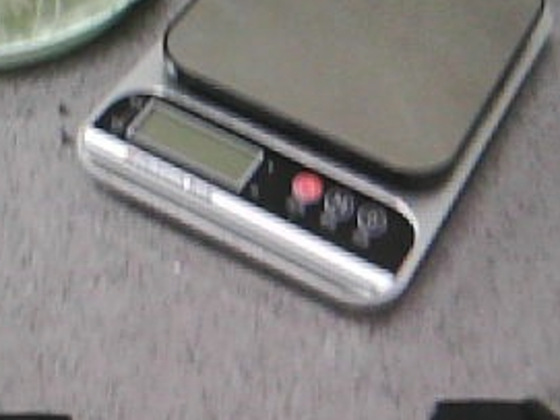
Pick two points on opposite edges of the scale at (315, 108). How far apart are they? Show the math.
Physical size ≈ 13.9 cm
Edges: (187, 7), (472, 167)
Size in the image = √((472 - 187)² + (167 - 7)²) = 327 px
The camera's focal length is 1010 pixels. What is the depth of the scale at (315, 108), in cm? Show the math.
Distance from the camera = focal length × physical size / size in the image = 1010 × 13.9 / 327 = 42.9 cm
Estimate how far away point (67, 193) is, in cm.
42.4
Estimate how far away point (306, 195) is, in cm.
40.5
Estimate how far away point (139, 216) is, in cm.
41.9
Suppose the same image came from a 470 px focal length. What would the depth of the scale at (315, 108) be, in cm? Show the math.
Distance from the camera = focal length × physical size / size in the image = 470 × 13.9 / 327 = 20.0 cm
